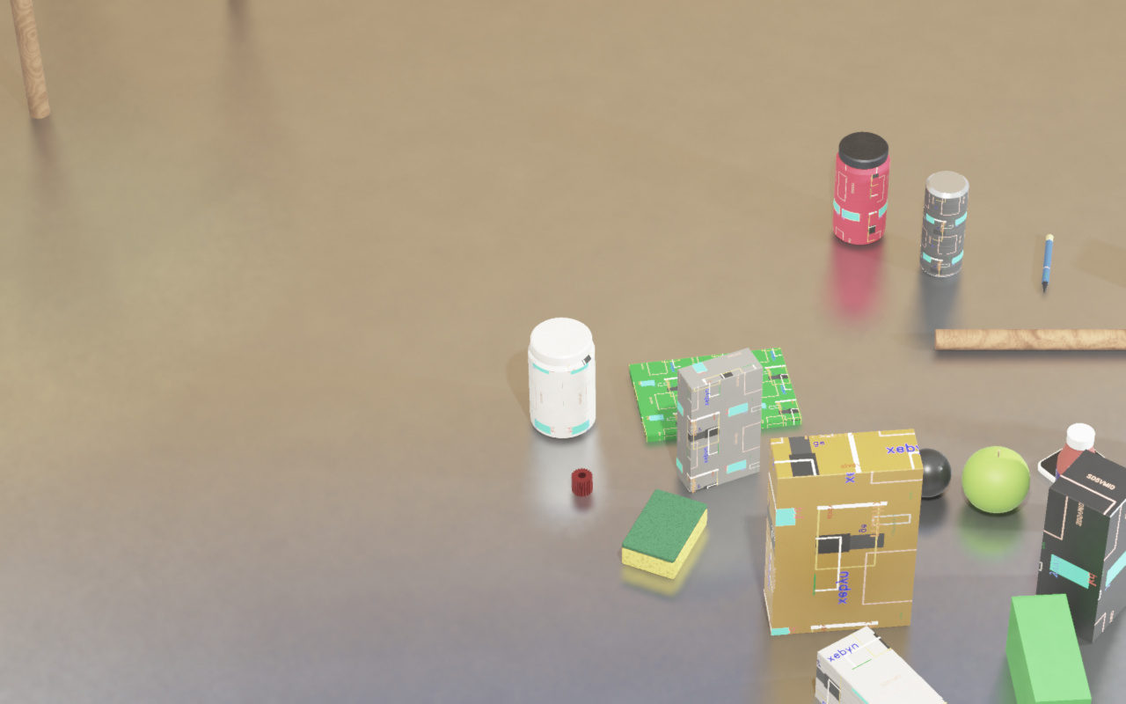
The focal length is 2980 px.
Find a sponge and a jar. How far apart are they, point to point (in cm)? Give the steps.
Sponge: at (664, 533), depth ≈ 336.9 cm
Jar: at (561, 377), depth ≈ 346.4 cm
Difference across the image ≈ 21.0 cm
Depth difference = 346.4 − 336.9 = 9.5 cm
Straight-line distance = √(difference across the image² + depth difference²) = √(21.0² + 9.5²) = 23.0 cm
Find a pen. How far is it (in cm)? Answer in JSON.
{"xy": [1047, 261], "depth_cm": 374.9}
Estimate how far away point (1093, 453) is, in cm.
321.7
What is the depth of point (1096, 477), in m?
3.189
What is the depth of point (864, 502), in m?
3.166
